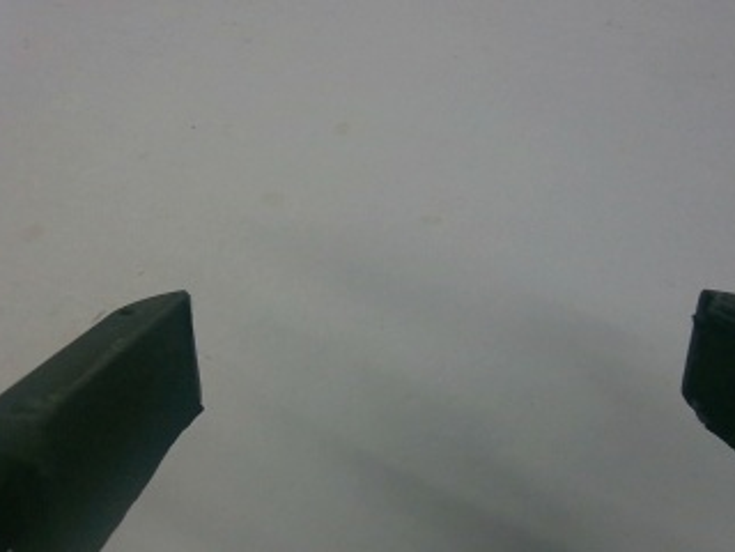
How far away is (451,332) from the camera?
161mm

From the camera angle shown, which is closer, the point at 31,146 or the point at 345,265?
the point at 345,265

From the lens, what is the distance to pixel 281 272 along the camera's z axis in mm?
176

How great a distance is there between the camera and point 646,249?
6.71 inches

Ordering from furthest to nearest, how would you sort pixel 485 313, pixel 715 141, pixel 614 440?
pixel 715 141 → pixel 485 313 → pixel 614 440

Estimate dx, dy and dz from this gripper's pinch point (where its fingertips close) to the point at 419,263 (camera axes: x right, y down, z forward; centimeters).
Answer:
(0.4, -1.1, 6.2)

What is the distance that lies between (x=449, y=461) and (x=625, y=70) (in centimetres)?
19.1

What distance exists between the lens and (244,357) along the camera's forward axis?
0.532 ft

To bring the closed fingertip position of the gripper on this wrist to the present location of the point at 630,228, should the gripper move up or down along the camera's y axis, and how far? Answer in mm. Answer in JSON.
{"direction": "up", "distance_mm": 23}

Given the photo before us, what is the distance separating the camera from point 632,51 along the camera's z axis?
8.92 inches

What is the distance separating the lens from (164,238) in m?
0.187

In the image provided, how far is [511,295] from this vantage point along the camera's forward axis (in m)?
0.166

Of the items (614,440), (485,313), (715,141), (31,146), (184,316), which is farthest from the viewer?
(31,146)

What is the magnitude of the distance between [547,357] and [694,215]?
0.268 ft

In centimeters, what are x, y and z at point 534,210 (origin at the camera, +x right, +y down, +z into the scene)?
(6.2, -2.4, 18.2)

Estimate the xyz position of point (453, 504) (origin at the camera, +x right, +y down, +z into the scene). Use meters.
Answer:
(0.024, 0.063, 0.136)

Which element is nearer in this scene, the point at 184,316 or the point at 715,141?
the point at 184,316

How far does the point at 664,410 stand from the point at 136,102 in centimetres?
24.3

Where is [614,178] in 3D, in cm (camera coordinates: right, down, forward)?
(9.5, -3.8, 18.7)

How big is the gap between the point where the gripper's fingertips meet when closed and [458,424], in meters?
0.053

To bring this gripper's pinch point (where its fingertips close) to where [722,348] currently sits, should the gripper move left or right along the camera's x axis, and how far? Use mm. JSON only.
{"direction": "right", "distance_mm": 45}

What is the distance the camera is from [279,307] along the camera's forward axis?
0.170 m

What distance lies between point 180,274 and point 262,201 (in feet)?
0.134

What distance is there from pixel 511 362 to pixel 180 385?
105mm

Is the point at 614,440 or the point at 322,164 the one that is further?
the point at 322,164

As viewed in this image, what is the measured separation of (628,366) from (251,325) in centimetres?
12.1

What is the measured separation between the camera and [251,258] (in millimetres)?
180
